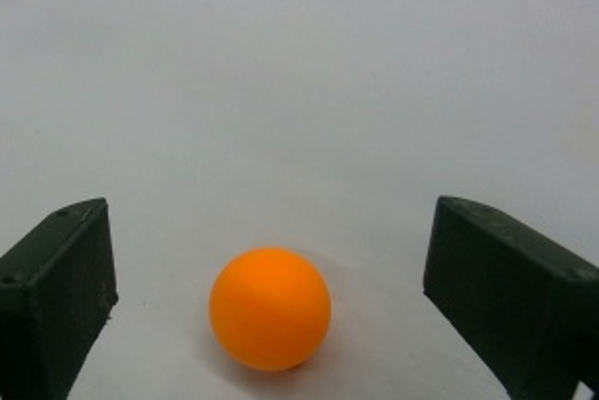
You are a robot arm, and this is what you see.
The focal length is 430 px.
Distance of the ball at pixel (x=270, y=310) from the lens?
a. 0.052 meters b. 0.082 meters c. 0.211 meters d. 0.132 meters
d
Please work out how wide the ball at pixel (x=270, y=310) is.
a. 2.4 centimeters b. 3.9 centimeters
b
